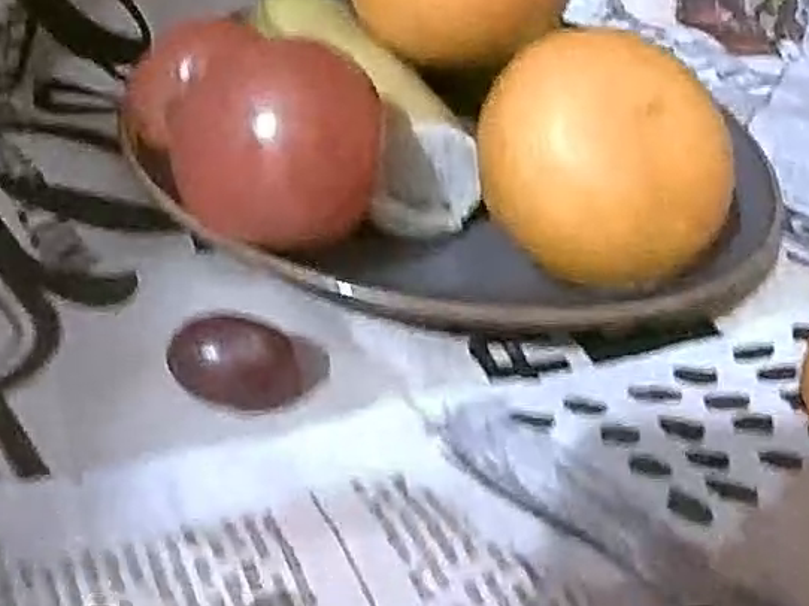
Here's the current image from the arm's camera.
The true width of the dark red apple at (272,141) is 4.5 centimetres.
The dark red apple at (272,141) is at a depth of 17.9 centimetres.
